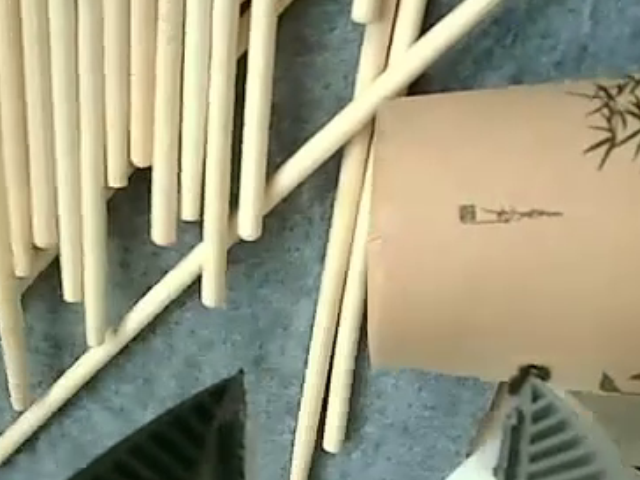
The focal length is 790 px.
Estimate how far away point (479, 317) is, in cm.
14.5
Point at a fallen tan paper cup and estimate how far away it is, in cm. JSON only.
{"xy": [582, 238], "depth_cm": 13.7}
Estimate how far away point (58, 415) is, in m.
0.219
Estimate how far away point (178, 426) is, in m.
0.118
